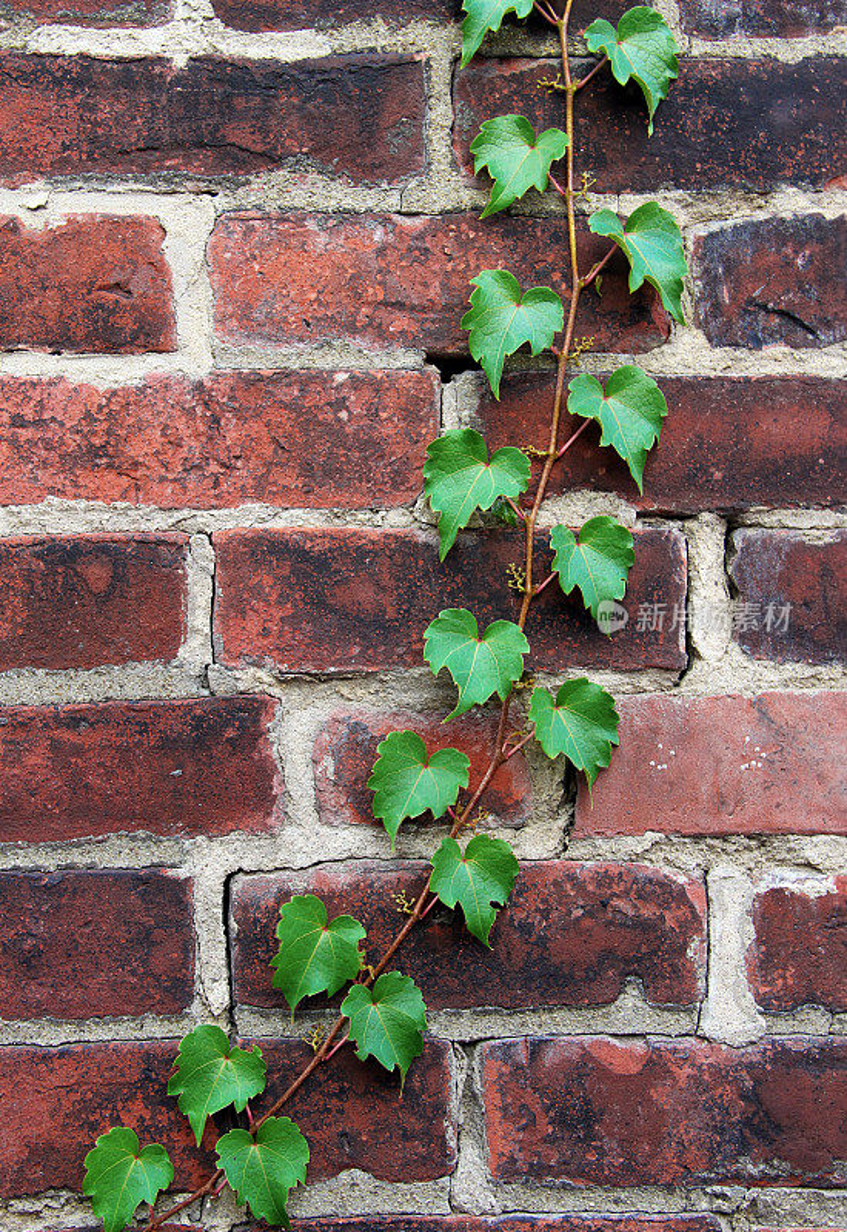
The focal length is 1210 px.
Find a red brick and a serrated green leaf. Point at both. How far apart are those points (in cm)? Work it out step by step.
Red brick: pixel (527, 940), depth ≈ 53.0 cm
Serrated green leaf: pixel (508, 321), depth ≈ 52.5 cm
Offset in the image plane ≈ 27.1 cm
Depth offset = 53.0 − 52.5 = 0.5 cm
Straight-line distance = √(offset in the image plane² + depth offset²) = √(27.1² + 0.5²) = 27.1 cm
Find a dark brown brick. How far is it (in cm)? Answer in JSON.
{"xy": [401, 565], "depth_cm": 53.3}
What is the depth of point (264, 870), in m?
0.529
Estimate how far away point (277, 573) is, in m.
0.530
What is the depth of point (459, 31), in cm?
54.0
